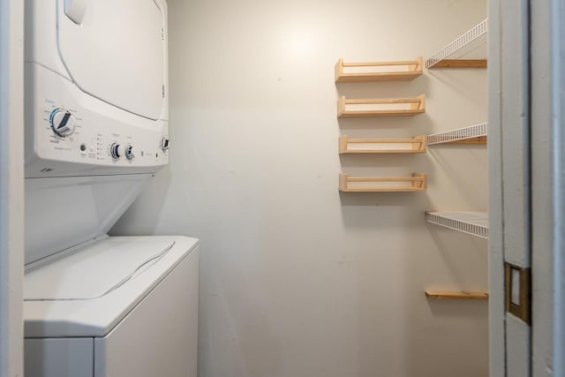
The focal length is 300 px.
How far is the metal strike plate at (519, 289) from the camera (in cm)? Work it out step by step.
Edge pixels: (505, 262), (530, 324)
True span ≈ 10.6 cm
Span in pixels = sqrt((530 - 505)^2 + (324 - 262)^2) = 67 px
Depth = focal length * true span / span in pixels = 300 * 10.6 / 67 = 47.5 cm
